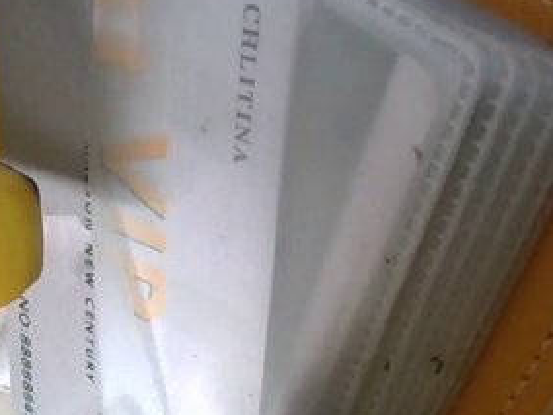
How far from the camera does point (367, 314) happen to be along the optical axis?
3.15 inches

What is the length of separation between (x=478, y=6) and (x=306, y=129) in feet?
0.070

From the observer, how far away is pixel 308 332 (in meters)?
0.084

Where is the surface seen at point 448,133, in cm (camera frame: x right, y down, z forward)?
(1.5, -0.7, 6.8)

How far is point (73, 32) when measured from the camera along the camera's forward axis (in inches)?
3.92

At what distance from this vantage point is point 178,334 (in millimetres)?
100

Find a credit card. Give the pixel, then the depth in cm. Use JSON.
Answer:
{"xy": [154, 195], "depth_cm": 9.7}

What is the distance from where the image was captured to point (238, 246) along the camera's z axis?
0.089 m

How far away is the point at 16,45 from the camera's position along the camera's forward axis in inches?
4.24

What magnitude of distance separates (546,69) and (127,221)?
0.057 meters

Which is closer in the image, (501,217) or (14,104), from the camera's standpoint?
(501,217)

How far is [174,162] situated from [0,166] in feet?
0.068

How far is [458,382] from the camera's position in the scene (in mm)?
87

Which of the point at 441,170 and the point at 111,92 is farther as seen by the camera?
the point at 111,92

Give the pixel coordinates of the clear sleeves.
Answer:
(485,156)

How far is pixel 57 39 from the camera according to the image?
0.334 feet

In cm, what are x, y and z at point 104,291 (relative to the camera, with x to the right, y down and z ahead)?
(-2.4, 1.2, 10.9)
